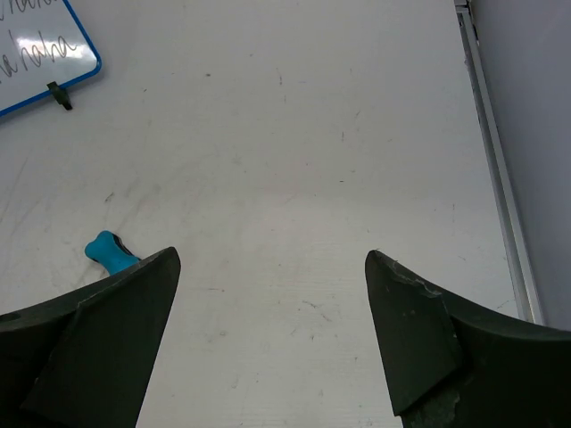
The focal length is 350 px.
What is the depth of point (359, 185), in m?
0.451
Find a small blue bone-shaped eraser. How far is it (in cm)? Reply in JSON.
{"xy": [105, 250], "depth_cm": 41.5}
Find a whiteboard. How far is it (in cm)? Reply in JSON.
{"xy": [46, 46], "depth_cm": 49.0}
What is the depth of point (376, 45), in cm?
53.6
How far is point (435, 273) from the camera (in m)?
0.406
